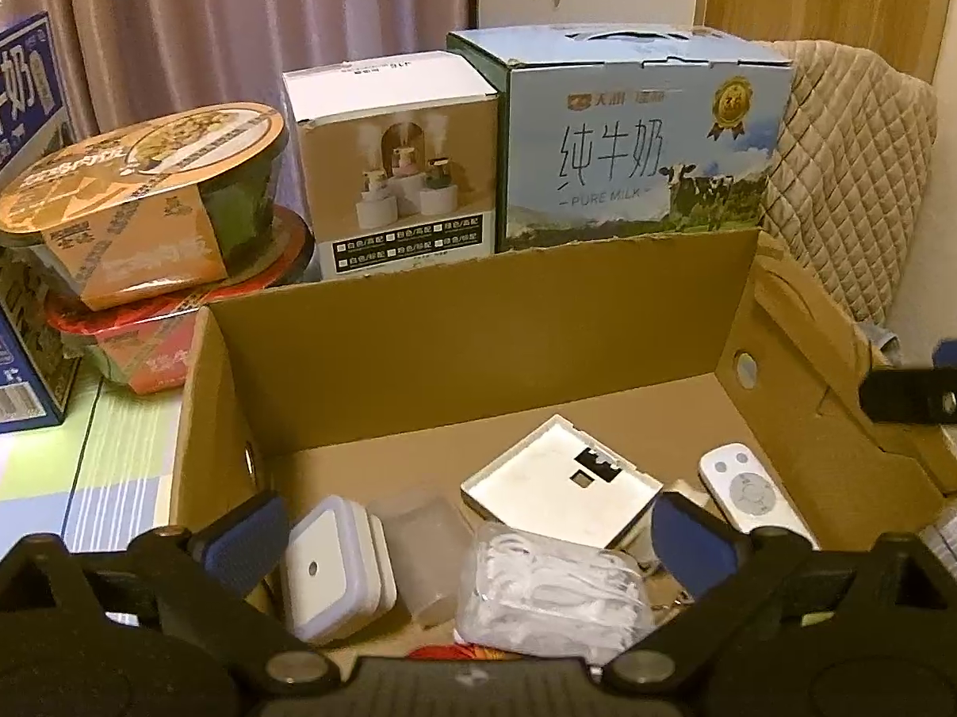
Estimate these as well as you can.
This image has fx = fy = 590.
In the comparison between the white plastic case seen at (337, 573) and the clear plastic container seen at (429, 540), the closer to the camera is the white plastic case.
